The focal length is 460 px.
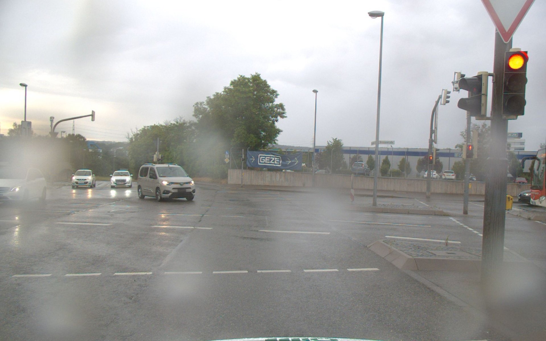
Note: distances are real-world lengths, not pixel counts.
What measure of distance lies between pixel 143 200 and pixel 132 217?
27.5 ft

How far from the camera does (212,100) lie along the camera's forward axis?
174ft

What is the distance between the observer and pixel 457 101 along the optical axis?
21.3 feet

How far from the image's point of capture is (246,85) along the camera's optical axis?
48.6m

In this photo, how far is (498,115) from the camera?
634cm

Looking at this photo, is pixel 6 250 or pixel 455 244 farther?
pixel 455 244

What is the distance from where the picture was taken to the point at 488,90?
20.5ft

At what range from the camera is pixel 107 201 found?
2256 cm

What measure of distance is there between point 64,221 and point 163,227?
12.3ft

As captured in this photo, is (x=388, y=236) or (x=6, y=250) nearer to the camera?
(x=6, y=250)

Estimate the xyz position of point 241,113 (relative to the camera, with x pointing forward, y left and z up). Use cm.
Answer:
(5352, 423, 600)

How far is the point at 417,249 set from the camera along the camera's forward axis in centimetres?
835

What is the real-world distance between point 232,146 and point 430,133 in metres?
27.0

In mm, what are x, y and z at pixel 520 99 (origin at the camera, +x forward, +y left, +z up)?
(6051, -3206, 853)

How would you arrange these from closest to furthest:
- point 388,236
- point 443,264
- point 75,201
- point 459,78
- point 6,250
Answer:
1. point 459,78
2. point 443,264
3. point 6,250
4. point 388,236
5. point 75,201

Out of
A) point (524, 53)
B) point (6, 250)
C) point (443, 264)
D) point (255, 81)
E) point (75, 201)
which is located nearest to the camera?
point (524, 53)

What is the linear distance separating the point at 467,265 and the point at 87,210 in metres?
14.3

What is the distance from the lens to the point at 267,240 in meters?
9.94

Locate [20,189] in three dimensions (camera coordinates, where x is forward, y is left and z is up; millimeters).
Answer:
(19724, 11019, -903)

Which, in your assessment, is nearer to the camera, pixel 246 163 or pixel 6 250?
pixel 6 250

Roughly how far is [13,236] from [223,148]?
40791 millimetres

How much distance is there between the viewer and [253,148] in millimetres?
49747

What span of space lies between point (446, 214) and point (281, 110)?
35.0 meters
